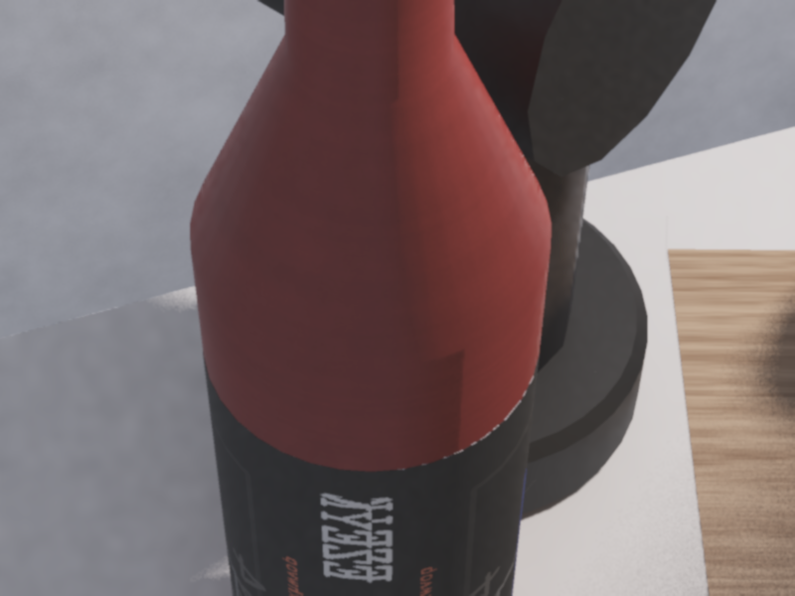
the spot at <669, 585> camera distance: 21.2 in
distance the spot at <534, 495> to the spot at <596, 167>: 26.2 in
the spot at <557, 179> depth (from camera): 18.9 in
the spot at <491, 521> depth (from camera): 16.6 in
